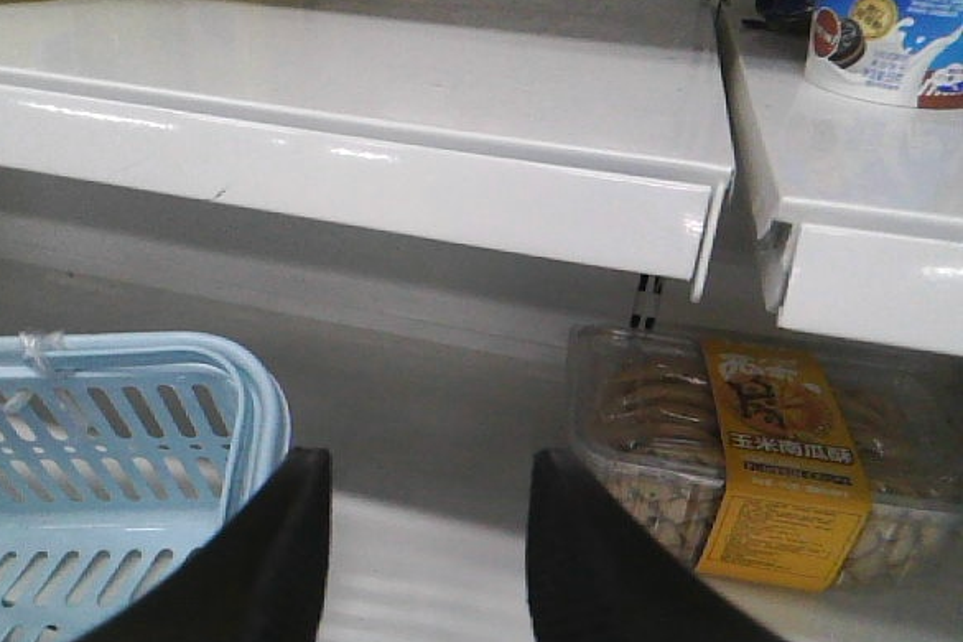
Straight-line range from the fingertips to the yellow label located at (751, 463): 0.367 m.
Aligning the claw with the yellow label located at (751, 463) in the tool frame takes 0.172 m right and 0.168 m down.
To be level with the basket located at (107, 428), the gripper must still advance 0.270 m.
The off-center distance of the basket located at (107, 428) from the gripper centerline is 0.166 m left.
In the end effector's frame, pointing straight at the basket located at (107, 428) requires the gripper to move down.
